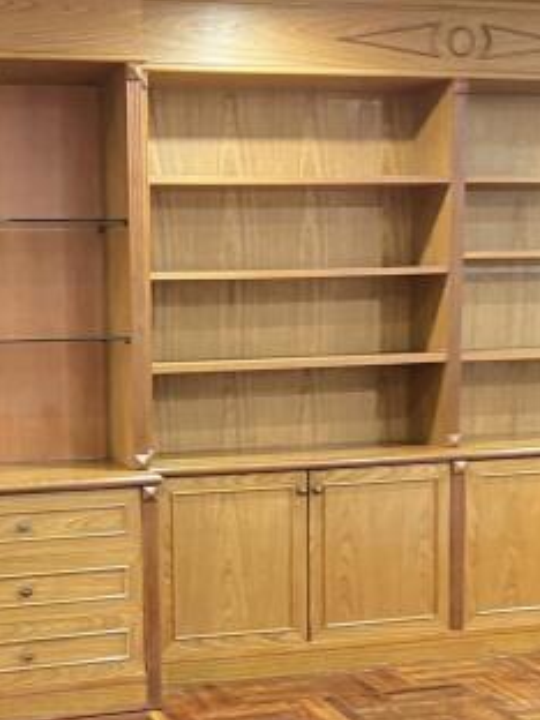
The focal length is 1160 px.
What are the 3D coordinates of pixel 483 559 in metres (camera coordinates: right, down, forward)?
(0.75, 0.71, 4.20)

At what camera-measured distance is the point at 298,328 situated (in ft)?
14.1

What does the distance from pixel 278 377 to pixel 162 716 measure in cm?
130

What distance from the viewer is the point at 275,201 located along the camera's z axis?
4234 millimetres

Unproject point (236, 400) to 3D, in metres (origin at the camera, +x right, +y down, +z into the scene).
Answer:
(-0.12, 0.15, 4.21)

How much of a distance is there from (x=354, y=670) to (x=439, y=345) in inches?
46.6

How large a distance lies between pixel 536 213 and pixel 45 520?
226 centimetres

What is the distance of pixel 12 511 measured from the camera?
3465 millimetres

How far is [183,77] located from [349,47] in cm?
56

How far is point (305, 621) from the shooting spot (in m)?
3.96

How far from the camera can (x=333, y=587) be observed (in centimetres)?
400

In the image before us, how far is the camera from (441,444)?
4.21m

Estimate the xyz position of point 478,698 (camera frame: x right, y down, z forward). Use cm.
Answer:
(68, 110, 381)

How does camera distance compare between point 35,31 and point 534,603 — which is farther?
point 534,603

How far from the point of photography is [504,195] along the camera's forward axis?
4.54m

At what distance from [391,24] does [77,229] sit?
1249 millimetres

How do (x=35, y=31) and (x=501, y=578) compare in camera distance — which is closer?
(x=35, y=31)

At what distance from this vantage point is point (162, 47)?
3766 mm

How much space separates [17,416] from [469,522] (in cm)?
163

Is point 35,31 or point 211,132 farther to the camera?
point 211,132

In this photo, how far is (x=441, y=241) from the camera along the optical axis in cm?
421
